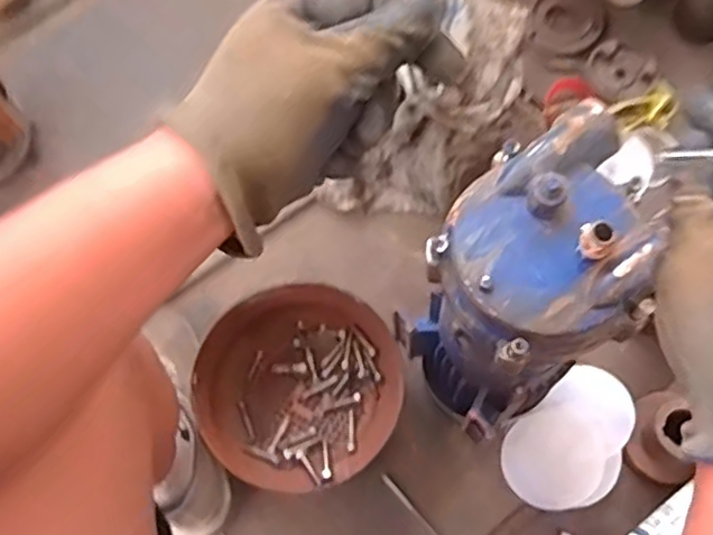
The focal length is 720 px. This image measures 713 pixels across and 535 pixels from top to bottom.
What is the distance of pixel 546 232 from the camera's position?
552 mm

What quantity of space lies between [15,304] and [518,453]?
2.386ft

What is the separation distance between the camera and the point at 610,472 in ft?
3.00

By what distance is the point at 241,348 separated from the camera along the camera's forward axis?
99.1 centimetres

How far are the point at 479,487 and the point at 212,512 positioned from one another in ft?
1.13

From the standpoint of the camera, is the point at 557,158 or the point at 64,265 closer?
the point at 64,265

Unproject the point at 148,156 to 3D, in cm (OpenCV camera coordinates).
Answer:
(-9.8, -5.2, 35.6)

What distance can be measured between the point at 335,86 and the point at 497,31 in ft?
1.94

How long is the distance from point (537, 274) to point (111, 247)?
31.5 centimetres

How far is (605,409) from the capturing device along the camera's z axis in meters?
0.92

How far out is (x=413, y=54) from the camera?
0.36 metres

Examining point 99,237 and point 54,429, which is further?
point 54,429

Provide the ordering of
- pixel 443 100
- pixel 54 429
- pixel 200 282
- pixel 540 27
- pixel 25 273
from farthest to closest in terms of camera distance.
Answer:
pixel 540 27
pixel 200 282
pixel 443 100
pixel 54 429
pixel 25 273

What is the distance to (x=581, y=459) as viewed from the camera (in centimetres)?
91.9

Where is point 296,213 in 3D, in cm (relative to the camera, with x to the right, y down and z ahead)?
(-8.7, -7.8, 108.6)

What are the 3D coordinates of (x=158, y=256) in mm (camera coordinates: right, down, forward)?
(-98, -5, 370)

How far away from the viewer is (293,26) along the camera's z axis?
0.35 meters

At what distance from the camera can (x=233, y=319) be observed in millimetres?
938

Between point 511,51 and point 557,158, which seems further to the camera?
point 511,51

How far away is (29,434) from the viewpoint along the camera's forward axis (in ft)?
1.30

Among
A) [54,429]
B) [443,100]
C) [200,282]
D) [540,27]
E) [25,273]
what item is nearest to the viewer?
[25,273]

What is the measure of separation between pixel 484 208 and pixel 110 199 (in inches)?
11.76

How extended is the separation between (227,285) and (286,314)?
121 millimetres
